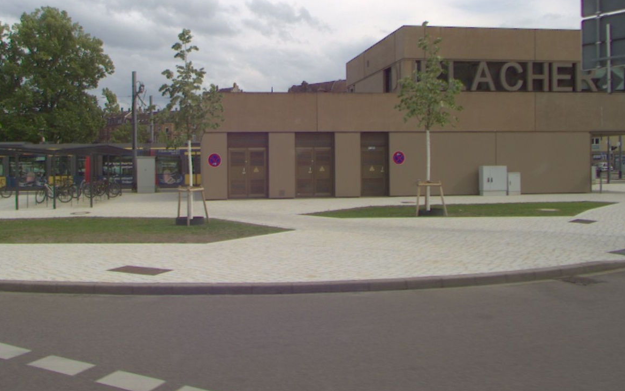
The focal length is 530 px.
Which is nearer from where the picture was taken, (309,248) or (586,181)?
(309,248)

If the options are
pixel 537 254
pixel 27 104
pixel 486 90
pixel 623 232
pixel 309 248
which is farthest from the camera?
pixel 27 104

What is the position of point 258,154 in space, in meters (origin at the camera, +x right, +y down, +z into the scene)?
(-2.43, -1.75, 23.29)

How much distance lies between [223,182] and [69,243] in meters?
12.0

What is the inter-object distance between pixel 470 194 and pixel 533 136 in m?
4.04

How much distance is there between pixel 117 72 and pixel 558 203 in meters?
55.0

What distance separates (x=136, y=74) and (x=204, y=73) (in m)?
16.9

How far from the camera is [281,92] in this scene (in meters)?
23.0

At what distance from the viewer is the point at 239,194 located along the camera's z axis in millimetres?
23208

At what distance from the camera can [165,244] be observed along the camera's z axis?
10668 mm

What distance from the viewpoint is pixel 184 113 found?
1558 cm

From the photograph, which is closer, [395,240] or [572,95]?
[395,240]

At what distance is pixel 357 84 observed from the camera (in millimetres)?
30954

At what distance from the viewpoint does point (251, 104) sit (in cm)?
2276

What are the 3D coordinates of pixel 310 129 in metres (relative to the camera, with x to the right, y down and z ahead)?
(-0.13, -2.83, 23.40)

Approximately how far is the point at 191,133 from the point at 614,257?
36.4ft

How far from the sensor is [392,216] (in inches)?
697

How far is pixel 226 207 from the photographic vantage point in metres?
20.3

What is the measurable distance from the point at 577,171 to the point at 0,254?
25205 mm

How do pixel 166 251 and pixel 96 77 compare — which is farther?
pixel 96 77

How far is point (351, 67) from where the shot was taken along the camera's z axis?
32.0 meters

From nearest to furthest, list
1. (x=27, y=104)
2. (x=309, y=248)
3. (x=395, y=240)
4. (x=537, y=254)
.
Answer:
(x=537, y=254)
(x=309, y=248)
(x=395, y=240)
(x=27, y=104)

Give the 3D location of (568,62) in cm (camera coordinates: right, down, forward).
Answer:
(1198, -608, 2604)
